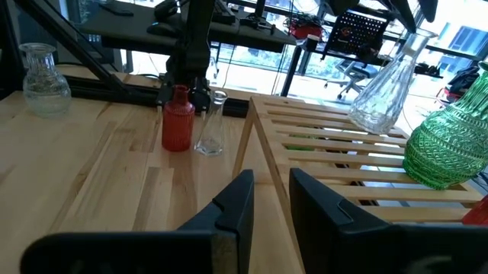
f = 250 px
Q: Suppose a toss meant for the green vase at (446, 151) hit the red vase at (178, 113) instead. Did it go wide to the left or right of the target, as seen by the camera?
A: left
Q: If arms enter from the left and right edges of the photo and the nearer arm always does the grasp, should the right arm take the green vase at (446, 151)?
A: yes
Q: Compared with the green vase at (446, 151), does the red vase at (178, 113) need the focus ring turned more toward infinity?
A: yes
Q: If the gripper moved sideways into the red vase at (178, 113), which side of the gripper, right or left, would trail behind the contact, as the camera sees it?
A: right
